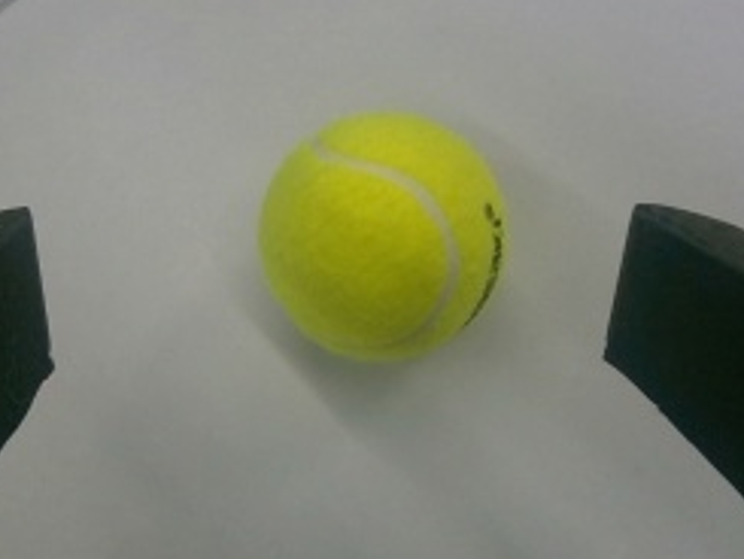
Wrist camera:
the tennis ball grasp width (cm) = 6.1
